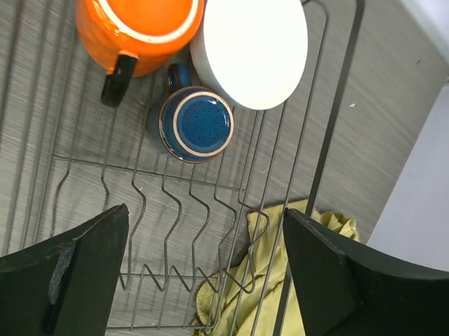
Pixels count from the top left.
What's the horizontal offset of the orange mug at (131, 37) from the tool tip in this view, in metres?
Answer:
left 0.049
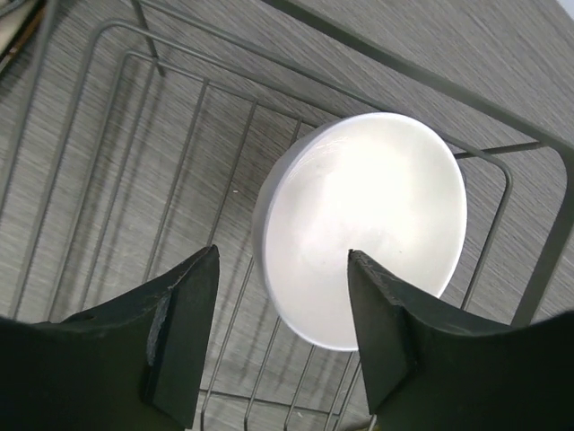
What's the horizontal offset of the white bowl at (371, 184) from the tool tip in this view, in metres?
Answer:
right 0.042
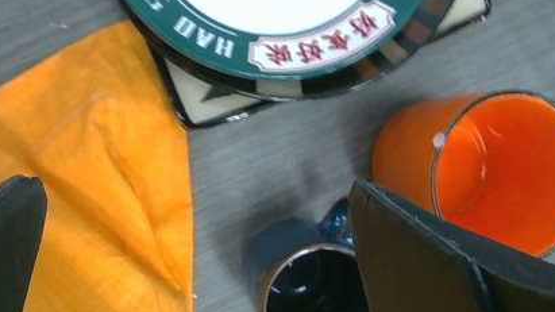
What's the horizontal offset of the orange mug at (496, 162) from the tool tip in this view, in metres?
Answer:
right 0.187
